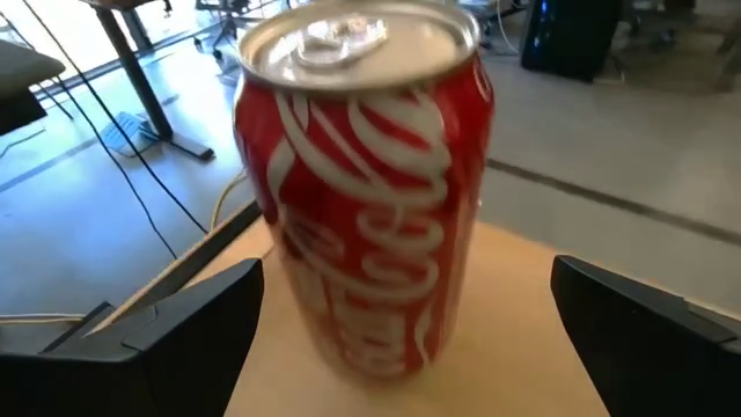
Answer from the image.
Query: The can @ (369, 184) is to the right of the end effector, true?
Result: no
